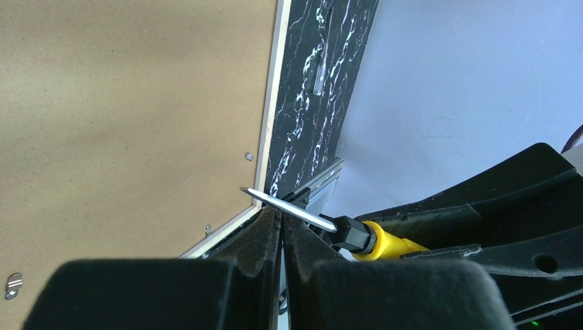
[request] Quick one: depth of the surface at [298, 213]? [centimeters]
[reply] 12.2 centimeters
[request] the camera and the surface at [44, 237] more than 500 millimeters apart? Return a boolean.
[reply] false
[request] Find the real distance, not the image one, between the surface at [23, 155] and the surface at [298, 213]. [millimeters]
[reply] 184 millimeters
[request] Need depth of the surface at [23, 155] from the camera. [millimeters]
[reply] 185 millimeters
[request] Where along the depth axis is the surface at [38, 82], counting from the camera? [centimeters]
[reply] 17.7 centimeters
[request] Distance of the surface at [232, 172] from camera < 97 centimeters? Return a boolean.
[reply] true
